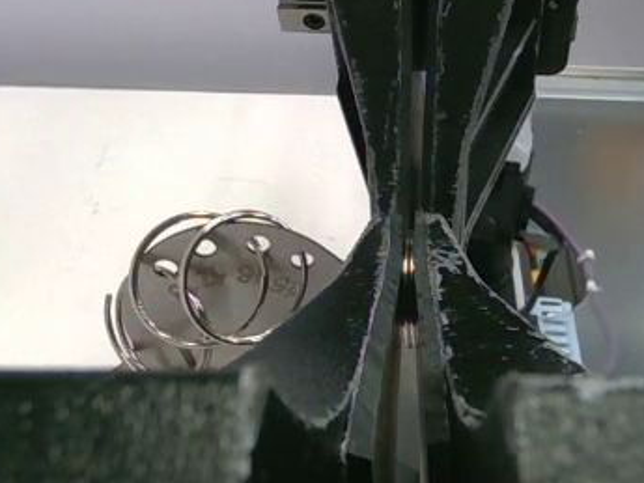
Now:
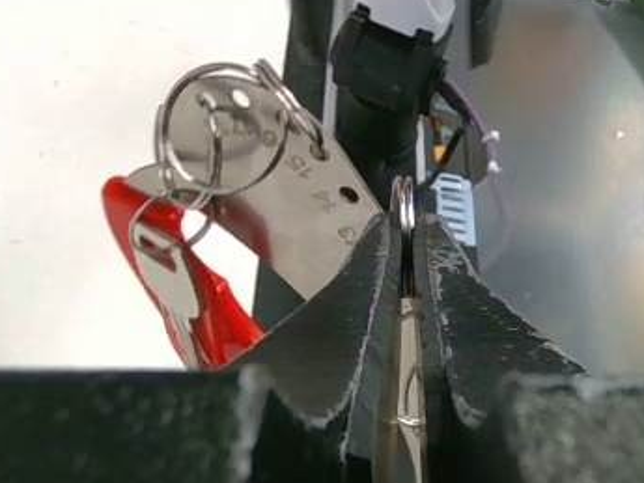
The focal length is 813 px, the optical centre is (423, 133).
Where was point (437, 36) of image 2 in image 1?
[523, 165]
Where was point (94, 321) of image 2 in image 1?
hidden
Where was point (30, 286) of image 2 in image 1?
hidden
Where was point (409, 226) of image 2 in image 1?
on the gripper
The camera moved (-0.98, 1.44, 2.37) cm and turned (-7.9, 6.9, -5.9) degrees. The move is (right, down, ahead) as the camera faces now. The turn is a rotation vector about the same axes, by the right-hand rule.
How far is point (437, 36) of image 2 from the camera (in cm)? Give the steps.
Match in image 1: (523, 165)
Lens distortion: small
Without the rotation = (523, 165) rotated by (7.9, -6.9, 5.9) degrees = (427, 58)
Parallax in y = 58 - 36 = 22 px
Pixels from centre = 58 - 133 = -75 px
Depth = (focal length * move down - pixels from centre * move ahead) / parallax = (813 * 1.44 - (-75) * 2.37) / 22 = (1170.72 - (-177.75)) / 22 = 1348.47 / 22 = 61.3 cm
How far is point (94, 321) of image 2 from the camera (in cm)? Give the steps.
Match in image 1: hidden, so can't triangulate
Depth by eye ≈ 53.1 cm
